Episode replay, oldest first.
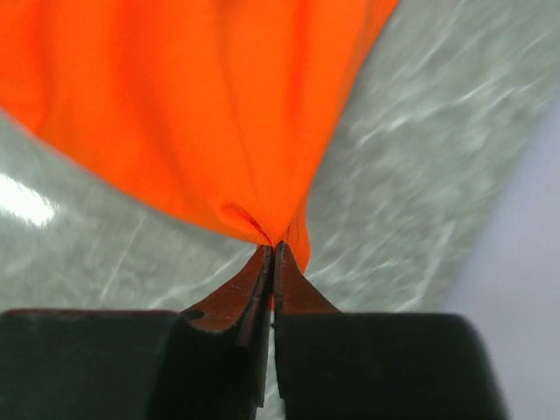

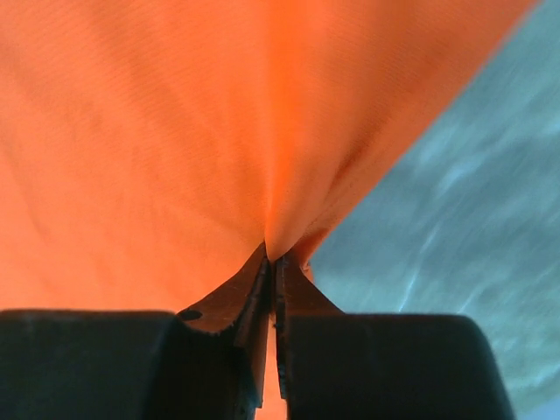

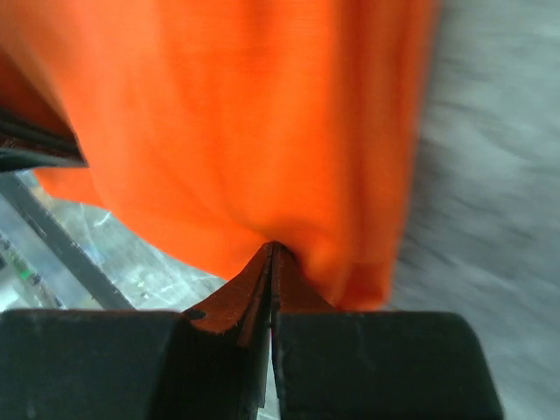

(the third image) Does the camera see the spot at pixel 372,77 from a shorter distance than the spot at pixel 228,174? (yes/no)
Yes

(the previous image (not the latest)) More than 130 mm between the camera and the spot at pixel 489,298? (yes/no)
Yes

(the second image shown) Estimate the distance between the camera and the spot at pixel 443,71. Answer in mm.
~104 mm

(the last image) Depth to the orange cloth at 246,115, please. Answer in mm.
~111 mm

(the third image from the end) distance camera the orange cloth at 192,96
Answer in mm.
~276 mm

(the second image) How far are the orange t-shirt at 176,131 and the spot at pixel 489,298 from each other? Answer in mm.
~169 mm

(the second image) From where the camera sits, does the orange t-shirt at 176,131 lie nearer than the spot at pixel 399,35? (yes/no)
No

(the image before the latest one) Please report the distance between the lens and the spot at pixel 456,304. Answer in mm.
~177 mm

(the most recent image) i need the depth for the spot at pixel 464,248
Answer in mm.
~98 mm

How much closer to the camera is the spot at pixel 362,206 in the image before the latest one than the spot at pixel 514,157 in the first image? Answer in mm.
259 mm

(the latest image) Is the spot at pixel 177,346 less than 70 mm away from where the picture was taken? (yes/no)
Yes

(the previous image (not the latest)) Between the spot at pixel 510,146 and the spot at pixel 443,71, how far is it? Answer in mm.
~41 mm

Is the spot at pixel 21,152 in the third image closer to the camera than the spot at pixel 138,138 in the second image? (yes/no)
No

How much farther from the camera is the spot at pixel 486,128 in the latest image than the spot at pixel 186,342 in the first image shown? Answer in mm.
42 mm

